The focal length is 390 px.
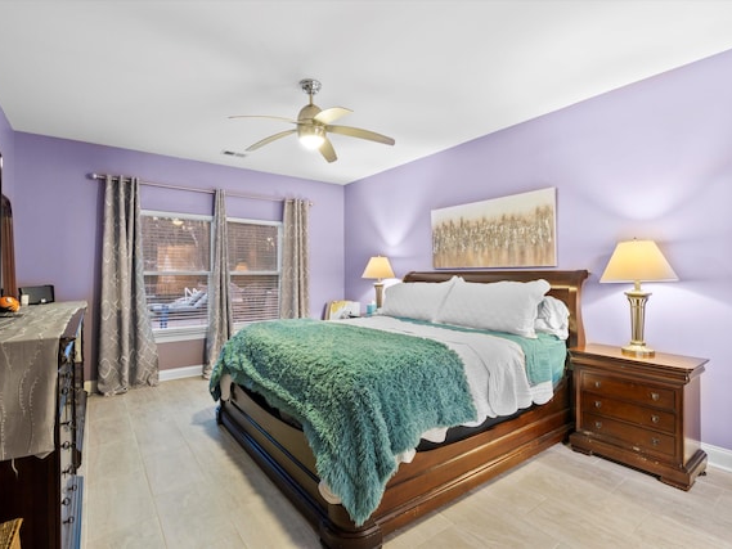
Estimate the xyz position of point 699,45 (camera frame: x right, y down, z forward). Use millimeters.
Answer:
(2021, -1387, 2319)

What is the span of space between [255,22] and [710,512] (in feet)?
11.6

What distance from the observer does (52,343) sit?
1334mm

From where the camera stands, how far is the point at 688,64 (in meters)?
2.53

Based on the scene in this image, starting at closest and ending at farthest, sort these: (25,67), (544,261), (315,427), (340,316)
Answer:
(315,427) → (25,67) → (544,261) → (340,316)

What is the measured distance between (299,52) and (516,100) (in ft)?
5.69

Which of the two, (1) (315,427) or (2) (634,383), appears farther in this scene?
(2) (634,383)

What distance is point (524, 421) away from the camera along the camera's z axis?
257 centimetres

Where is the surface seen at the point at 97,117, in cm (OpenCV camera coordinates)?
(-233, -136, 343)

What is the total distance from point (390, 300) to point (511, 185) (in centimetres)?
160

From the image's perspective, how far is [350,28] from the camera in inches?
85.4

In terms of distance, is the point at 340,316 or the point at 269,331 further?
the point at 340,316

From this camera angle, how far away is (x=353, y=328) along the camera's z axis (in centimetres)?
303

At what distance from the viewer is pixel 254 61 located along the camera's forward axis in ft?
8.15

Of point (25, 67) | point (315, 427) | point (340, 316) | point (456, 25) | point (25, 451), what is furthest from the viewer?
point (340, 316)

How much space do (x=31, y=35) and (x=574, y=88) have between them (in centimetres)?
349

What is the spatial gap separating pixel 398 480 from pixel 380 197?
3929 millimetres

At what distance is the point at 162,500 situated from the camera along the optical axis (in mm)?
2186

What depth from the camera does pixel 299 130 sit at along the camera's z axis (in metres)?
2.74

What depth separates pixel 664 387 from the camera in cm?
232

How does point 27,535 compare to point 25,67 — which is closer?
point 27,535

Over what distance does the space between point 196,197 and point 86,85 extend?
6.46 feet

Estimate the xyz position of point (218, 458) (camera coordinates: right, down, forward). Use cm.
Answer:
(-100, 124, 266)
